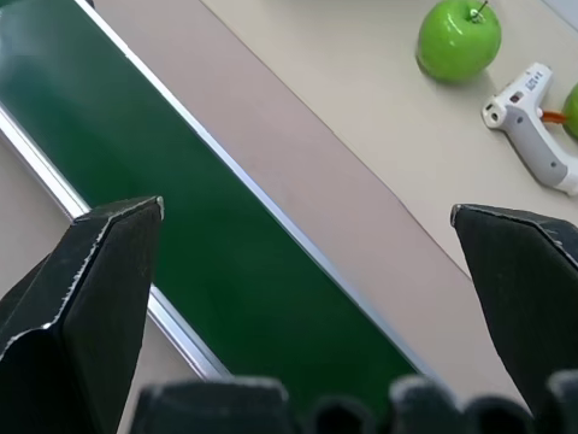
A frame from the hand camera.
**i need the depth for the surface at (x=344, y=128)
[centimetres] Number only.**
41.6

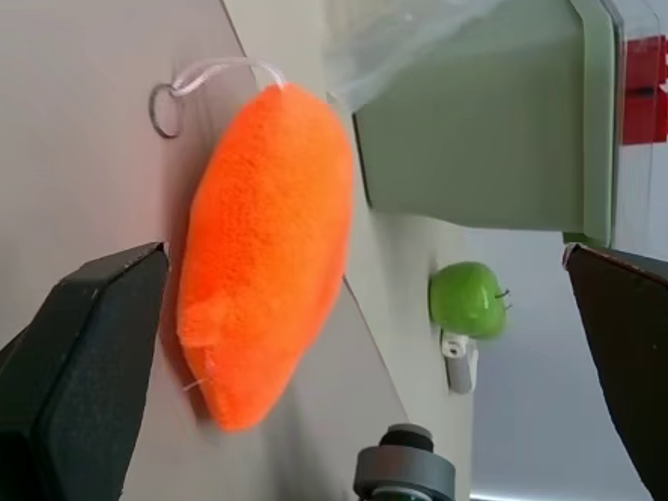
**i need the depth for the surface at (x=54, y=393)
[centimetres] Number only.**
6.1

